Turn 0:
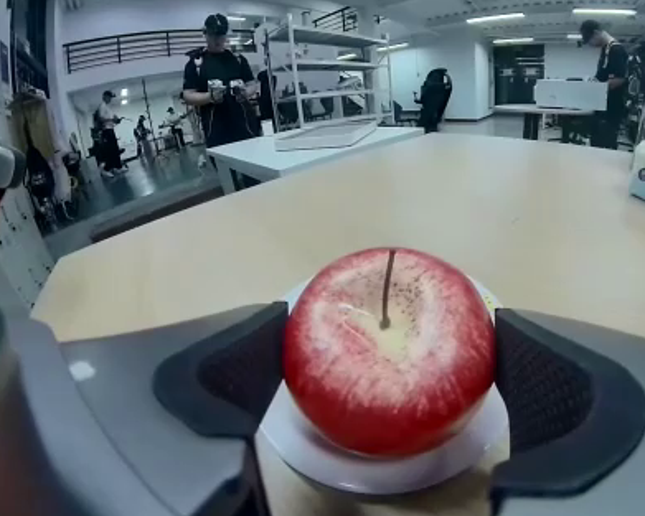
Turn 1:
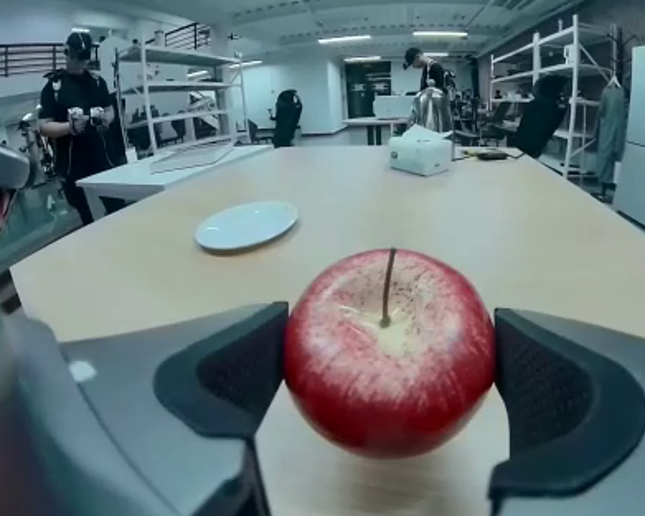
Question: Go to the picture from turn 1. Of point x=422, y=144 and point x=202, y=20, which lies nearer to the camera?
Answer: Closer: point x=422, y=144

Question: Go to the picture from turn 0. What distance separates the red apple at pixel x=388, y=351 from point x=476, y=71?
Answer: About 566.2 centimeters apart.

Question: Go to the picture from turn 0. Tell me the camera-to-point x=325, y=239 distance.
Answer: The camera is 26.6 centimeters from point x=325, y=239.

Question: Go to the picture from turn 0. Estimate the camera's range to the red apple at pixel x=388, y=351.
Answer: 7.1 centimeters from the camera.

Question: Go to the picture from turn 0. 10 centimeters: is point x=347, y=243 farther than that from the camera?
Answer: Yes.

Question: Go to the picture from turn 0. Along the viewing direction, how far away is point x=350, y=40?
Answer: Depth: 263.8 centimeters.

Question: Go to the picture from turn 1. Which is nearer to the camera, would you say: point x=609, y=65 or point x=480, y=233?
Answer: That would be point x=480, y=233.

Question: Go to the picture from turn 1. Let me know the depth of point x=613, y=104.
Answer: Roughly 93.0 centimeters.

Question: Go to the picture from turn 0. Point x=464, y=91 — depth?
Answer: That's 366.5 centimeters.

